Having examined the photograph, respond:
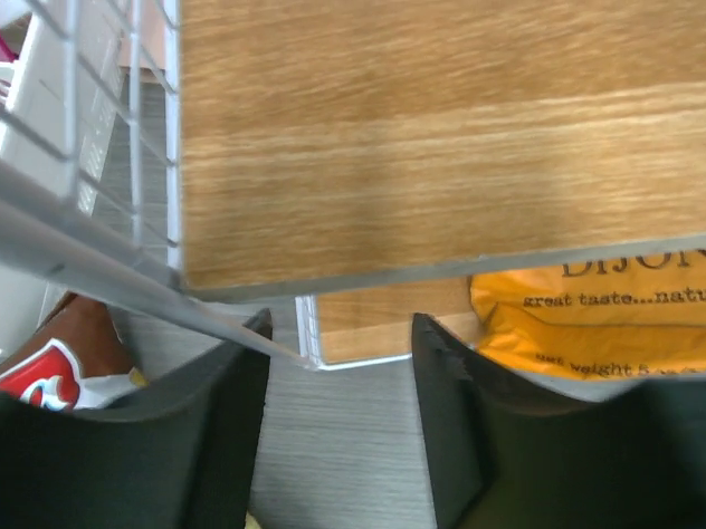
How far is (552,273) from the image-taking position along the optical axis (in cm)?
26.3

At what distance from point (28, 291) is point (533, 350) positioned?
0.989 feet

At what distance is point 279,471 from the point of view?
0.920ft

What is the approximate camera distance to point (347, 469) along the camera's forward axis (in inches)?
11.03

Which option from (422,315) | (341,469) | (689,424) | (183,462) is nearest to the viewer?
(689,424)

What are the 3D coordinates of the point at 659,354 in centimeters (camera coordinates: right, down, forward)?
(15.2, 4.5, 21.3)

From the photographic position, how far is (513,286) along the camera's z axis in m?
0.27

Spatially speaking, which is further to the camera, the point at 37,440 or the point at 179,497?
the point at 179,497

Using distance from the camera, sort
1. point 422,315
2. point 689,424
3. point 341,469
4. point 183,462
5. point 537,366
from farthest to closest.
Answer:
point 341,469 > point 537,366 > point 422,315 > point 183,462 > point 689,424

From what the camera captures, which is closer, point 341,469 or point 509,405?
point 509,405

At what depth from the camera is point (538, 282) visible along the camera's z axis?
0.873ft

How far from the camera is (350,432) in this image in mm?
285

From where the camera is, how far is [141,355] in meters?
0.30

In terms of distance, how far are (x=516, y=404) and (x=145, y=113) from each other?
355 mm

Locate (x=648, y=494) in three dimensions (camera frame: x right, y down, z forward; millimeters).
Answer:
(26, 20, 38)

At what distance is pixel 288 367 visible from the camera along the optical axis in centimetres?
29.5

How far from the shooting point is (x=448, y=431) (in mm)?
92

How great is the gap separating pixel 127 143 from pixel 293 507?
0.28 metres

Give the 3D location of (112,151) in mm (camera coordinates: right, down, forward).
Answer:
(-182, -86, 331)

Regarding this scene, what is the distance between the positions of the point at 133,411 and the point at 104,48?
332mm

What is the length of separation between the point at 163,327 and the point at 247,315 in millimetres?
58

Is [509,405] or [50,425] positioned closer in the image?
[50,425]

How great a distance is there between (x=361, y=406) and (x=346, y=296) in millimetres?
74
